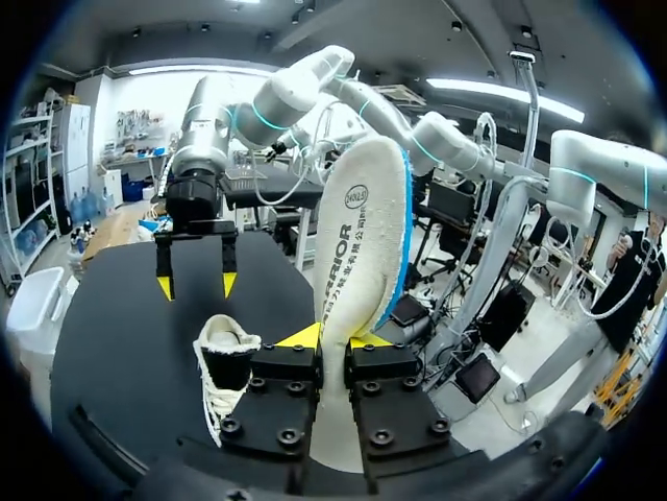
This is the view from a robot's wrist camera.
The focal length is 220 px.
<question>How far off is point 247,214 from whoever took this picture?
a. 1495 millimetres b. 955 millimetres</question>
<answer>a</answer>
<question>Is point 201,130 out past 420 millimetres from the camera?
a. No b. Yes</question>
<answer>a</answer>
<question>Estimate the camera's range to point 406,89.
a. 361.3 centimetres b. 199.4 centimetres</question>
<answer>a</answer>
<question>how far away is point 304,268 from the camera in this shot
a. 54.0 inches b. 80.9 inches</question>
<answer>b</answer>
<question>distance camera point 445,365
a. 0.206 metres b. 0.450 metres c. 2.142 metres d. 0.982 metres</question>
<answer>d</answer>
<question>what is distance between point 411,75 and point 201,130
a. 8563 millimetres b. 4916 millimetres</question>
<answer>b</answer>
